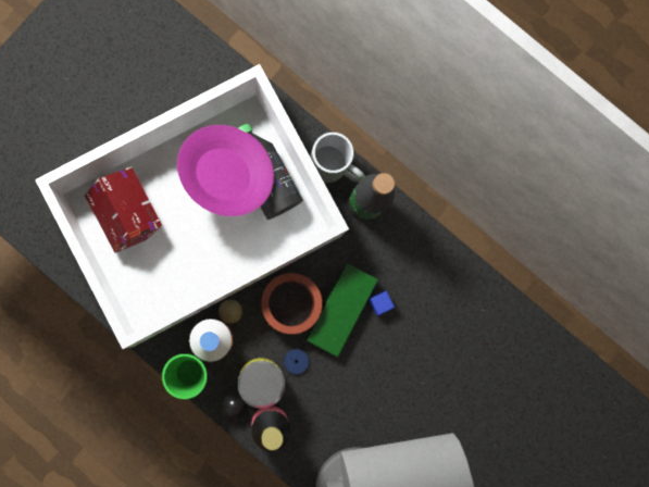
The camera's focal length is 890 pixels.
Can you measure the can at 261,383 to the box at 341,310?
A: 0.20 m B: 0.11 m
A
Compute the depth of the box at 341,310 in camera coordinates.
A: 1.49 m B: 0.81 m
A
Compute the depth of the can at 261,383 in camera coordinates.
A: 1.39 m B: 0.68 m C: 0.34 m D: 2.83 m
A
the depth at point 140,208?
A: 6.70 m B: 4.01 m C: 2.40 m D: 1.43 m
D
Point 222,198 is how far from the camera?
A: 3.06 m B: 1.42 m C: 0.66 m
B
In this image, is point 77,234 over 2 m away from the camera?
A: Yes B: No
B
